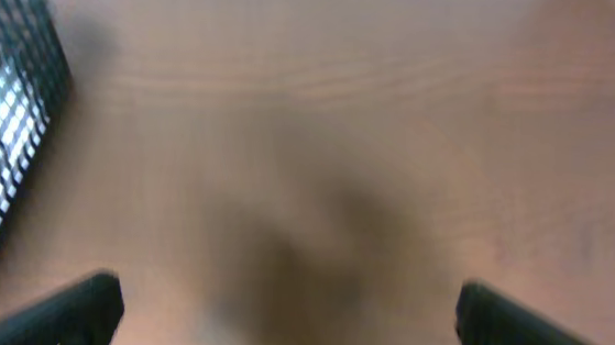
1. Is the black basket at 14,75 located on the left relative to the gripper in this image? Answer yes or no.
yes
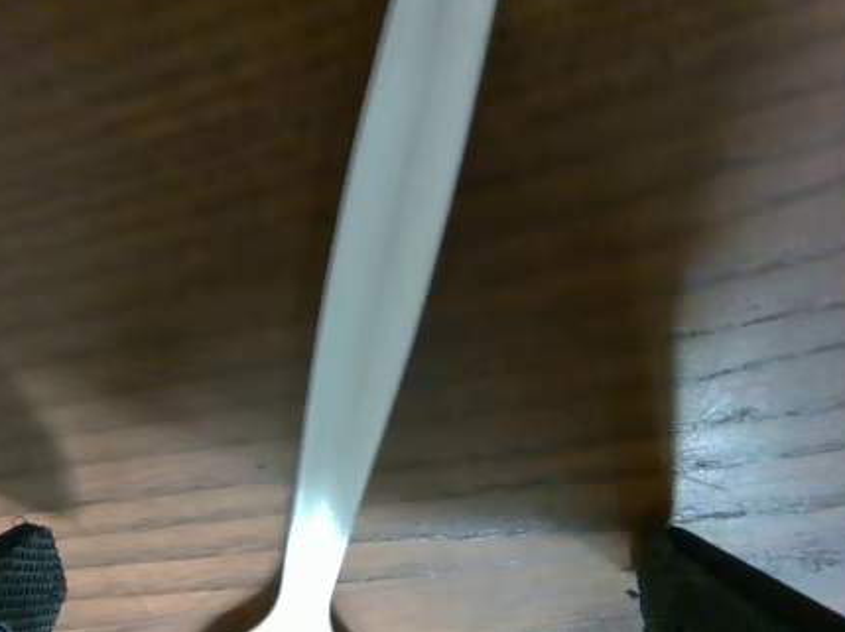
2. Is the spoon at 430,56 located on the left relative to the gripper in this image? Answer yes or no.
no
